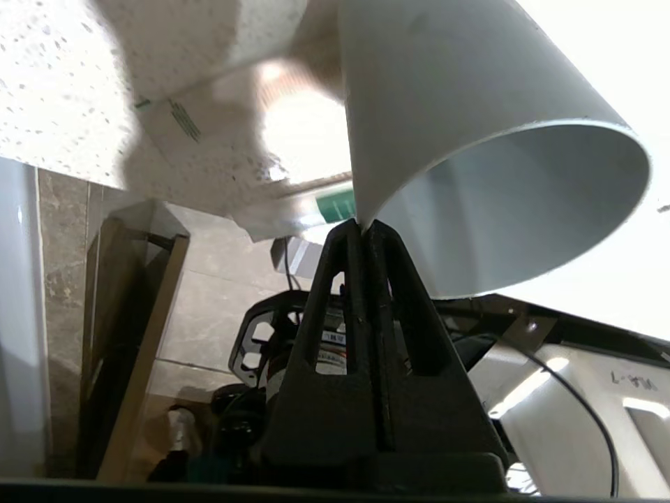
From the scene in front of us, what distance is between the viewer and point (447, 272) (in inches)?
6.67

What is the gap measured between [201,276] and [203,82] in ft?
3.33

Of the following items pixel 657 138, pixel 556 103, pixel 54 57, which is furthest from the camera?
pixel 657 138

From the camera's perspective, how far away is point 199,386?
158.2 centimetres

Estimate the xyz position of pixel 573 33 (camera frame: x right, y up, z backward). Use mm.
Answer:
(128, 117, -247)

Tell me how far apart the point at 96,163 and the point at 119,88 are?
2.18 inches

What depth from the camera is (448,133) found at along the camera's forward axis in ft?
0.34

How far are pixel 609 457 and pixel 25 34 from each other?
0.55 metres

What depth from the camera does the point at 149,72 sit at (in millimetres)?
246

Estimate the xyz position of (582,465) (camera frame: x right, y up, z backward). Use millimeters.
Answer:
(247, -214, -456)

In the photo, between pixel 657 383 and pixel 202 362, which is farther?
pixel 202 362

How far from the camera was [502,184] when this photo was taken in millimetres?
172

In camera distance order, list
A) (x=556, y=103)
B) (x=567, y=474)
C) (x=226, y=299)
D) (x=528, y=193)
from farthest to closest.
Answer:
1. (x=226, y=299)
2. (x=567, y=474)
3. (x=528, y=193)
4. (x=556, y=103)

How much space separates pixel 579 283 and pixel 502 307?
146mm

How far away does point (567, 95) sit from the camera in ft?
0.34

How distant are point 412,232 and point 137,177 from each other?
7.83 inches

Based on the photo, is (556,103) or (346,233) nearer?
(556,103)

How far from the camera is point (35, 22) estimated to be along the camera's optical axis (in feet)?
0.74

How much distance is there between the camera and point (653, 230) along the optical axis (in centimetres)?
34.1

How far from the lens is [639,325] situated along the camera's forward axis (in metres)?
0.42

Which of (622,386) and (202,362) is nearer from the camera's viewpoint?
(622,386)

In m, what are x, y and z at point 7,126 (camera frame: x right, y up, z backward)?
(-0.192, 0.073, -0.261)

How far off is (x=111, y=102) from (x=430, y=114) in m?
0.22
